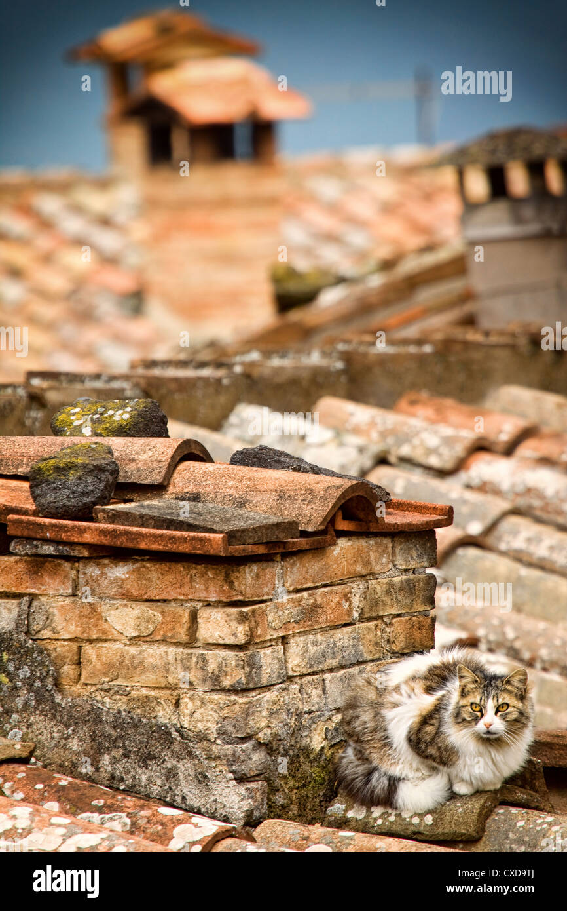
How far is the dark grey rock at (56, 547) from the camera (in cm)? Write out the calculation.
Opposite edges: (9, 546), (115, 549)
True size ≈ 33.3 cm
Size in the image = √((115 − 9)² + (549 − 546)²) = 106 px
Focal length ≈ 2150 px
Depth = focal length × true size ÷ size in the image = 2150 × 33.3 ÷ 106 = 675.4 cm
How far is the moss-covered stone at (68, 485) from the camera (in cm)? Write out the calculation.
Opposite edges: (28, 475), (118, 475)
True size ≈ 28.2 cm
Size in the image = 118 − 28 = 90 px
Depth = focal length × true size ÷ size in the image = 2150 × 28.2 ÷ 90 = 673.7 cm
